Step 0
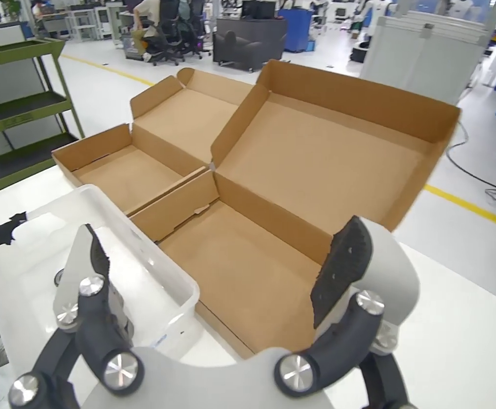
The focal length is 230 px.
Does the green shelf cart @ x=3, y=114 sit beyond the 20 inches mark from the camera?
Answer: yes
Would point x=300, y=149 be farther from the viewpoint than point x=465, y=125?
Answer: no
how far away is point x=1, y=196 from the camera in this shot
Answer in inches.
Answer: 18.4 inches from the camera.
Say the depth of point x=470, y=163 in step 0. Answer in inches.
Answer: Looks like 76.2 inches.
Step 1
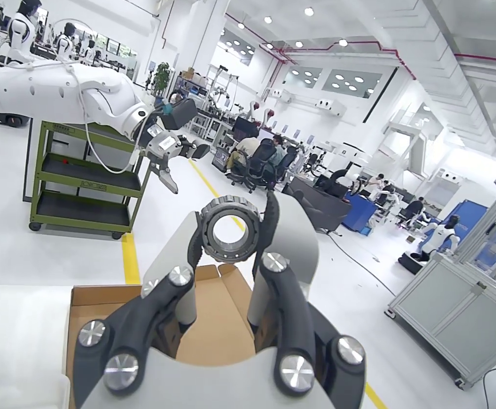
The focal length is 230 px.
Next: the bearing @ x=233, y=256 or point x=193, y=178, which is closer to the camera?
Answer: The bearing @ x=233, y=256 is nearer the lens.
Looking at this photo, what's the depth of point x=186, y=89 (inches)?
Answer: Somewhere near 207.9 inches.
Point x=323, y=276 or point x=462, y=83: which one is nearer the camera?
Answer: Pretty sure it's point x=323, y=276.
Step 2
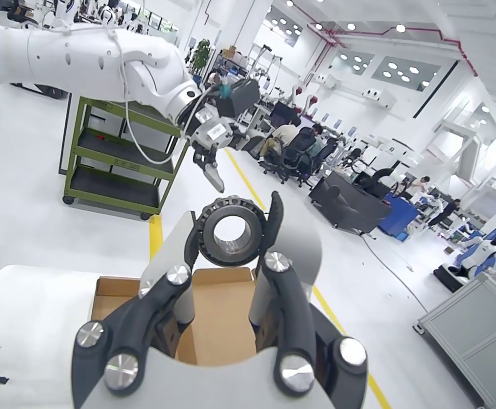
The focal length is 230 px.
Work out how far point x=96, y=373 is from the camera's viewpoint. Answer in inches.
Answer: Around 2.2 inches.
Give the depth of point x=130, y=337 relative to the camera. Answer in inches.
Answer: Close to 2.4 inches.
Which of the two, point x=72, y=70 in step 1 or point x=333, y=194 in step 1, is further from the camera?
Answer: The more distant is point x=333, y=194 in step 1.
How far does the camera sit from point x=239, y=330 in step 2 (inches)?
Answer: Its depth is about 21.6 inches.
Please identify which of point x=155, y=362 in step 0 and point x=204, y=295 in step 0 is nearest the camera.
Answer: Point x=155, y=362 in step 0 is in front.
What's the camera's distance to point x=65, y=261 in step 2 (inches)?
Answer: That's 42.9 inches.
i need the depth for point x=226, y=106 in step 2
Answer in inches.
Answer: Approximately 13.3 inches.
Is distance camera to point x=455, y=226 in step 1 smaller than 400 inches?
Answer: yes
